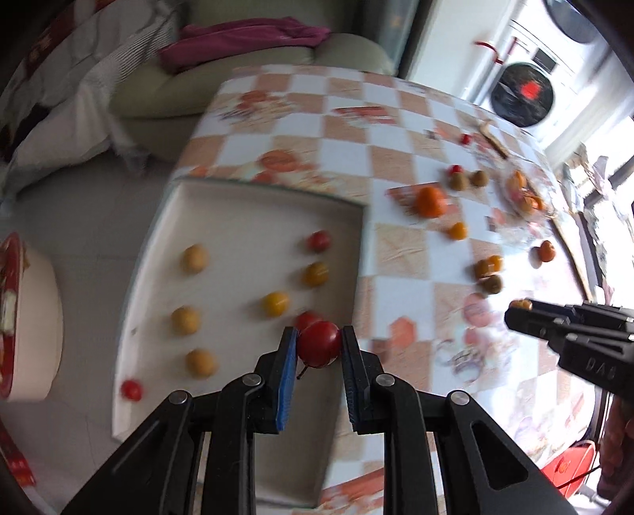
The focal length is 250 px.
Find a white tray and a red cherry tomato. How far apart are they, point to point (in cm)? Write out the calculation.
White tray: at (254, 229), depth ~ 24.4 cm
Red cherry tomato: at (320, 340), depth ~ 11.0 cm
Gap in the image plane ~ 10.0 cm
Depth gap = 24.4 - 11.0 = 13.4 cm
Distance = sqrt(gap in the image plane**2 + depth gap**2) = sqrt(10.0**2 + 13.4**2) = 16.7 cm
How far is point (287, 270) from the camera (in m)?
0.233
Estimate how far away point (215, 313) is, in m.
0.212
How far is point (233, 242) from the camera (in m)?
0.238
